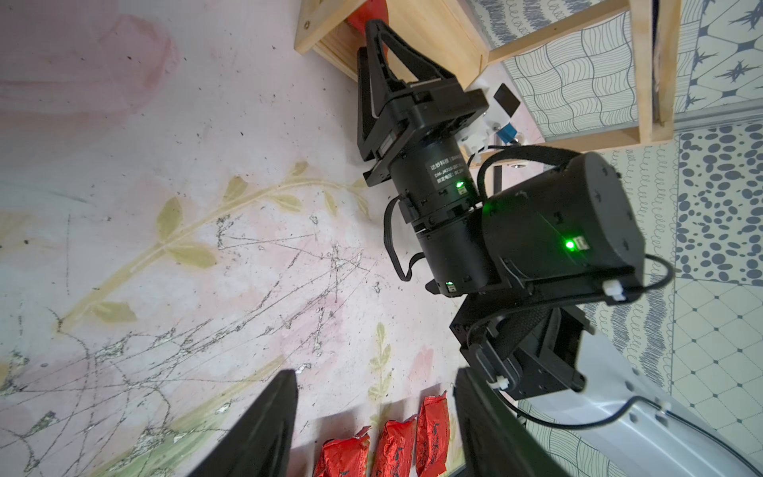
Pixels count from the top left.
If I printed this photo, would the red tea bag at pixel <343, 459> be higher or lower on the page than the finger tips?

lower

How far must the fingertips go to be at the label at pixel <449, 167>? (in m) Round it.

about 0.14 meters

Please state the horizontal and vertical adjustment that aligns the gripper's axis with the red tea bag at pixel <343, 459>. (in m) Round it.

left 0.03 meters; down 0.21 meters

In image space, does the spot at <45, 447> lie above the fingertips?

no

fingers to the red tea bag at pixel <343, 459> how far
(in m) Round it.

about 0.22 meters

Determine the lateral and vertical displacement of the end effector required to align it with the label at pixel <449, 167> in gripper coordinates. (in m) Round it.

right 0.05 meters; up 0.04 meters

